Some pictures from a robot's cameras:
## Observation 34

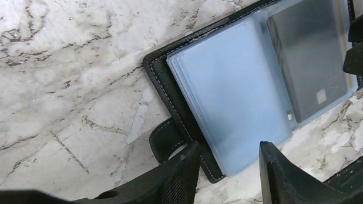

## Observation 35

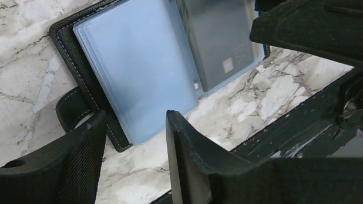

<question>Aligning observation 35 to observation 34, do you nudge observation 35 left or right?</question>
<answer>Right</answer>
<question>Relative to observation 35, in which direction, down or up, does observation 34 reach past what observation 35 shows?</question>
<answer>Up</answer>
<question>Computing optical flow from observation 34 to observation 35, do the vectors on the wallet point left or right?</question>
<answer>Left</answer>
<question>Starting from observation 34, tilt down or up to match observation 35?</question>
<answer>Down</answer>
